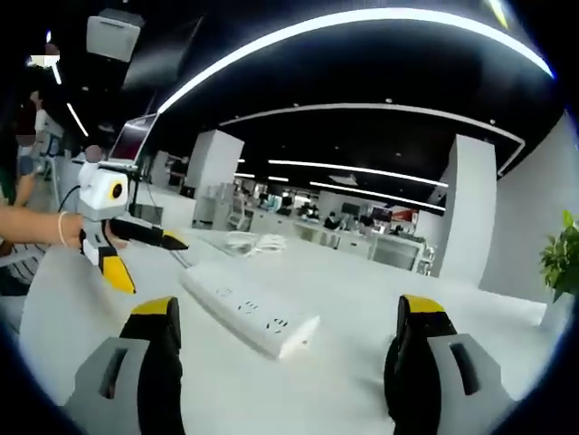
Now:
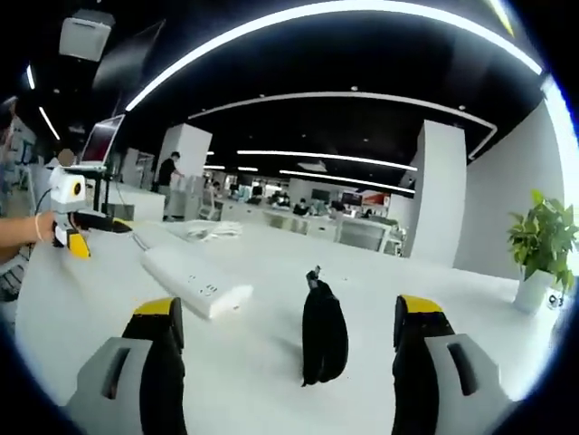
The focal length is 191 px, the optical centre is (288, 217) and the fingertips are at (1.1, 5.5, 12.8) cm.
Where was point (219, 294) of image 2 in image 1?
[291, 331]
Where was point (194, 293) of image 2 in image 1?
[258, 326]
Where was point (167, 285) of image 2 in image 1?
[214, 311]
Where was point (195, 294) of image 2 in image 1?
[259, 329]
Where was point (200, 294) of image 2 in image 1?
[267, 329]
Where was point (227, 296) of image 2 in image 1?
[298, 332]
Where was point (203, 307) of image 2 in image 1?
[270, 345]
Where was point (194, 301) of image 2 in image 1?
[253, 334]
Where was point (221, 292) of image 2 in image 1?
[292, 327]
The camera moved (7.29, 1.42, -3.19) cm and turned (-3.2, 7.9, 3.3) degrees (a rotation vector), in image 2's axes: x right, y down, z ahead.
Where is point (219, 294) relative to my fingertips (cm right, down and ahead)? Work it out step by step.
Match in image 1: (291, 331)
Lens distortion: too large to triangulate
Estimated depth ≈ 22.2 cm
Right of the camera ≈ -9.0 cm
Down from the camera ≈ 10.1 cm
From the fingertips = (right, down, depth) − fingertips = (-9.0, 10.1, 22.2) − (1.1, 5.5, 12.8) = (-10.1, 4.6, 9.4) cm
Between the fingers? no
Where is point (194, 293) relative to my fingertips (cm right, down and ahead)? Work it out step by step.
Match in image 1: (258, 326)
Lens distortion: too large to triangulate
Estimated depth ≈ 21.6 cm
Right of the camera ≈ -12.3 cm
Down from the camera ≈ 10.0 cm
From the fingertips = (right, down, depth) − fingertips = (-12.3, 10.0, 21.6) − (1.1, 5.5, 12.8) = (-13.4, 4.5, 8.8) cm
Between the fingers? no
